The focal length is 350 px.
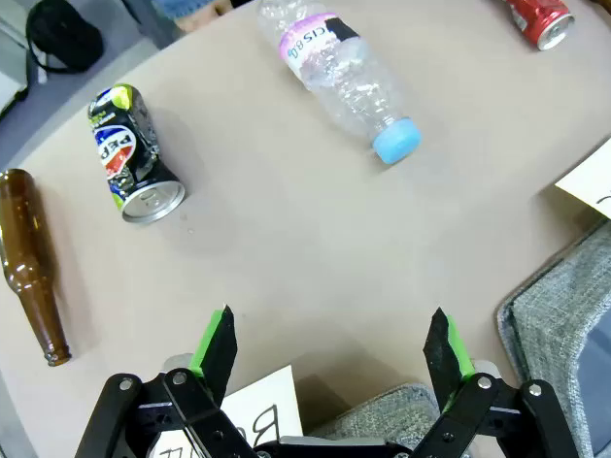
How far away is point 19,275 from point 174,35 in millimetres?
1464

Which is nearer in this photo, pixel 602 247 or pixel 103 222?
pixel 602 247

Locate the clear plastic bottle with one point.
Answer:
[343, 70]

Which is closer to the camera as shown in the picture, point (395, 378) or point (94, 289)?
point (395, 378)

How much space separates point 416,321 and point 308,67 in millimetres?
195

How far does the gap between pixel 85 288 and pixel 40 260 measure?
2.04 inches

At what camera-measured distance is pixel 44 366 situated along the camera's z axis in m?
0.272

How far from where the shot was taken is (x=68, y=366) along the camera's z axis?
0.268 meters

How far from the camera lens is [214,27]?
295 mm

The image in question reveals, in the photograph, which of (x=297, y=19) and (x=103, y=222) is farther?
(x=103, y=222)

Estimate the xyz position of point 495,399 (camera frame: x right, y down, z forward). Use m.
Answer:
(0.055, 0.049, 0.083)

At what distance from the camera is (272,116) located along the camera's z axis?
0.893 feet

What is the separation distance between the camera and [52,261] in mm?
284

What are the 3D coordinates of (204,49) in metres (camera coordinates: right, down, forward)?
(-0.094, -0.168, 0.293)

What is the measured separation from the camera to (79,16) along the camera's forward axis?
47.89 inches

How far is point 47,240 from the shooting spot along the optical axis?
0.947ft

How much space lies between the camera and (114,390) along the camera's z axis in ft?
0.276

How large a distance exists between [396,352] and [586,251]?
0.155m
